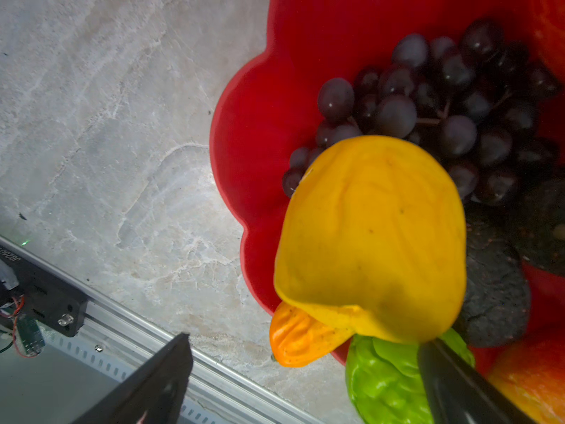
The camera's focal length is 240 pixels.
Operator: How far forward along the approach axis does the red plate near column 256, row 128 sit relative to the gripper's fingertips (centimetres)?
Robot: 7.9
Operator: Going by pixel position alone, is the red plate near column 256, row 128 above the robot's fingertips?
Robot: yes
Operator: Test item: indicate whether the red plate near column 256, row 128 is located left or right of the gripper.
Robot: left
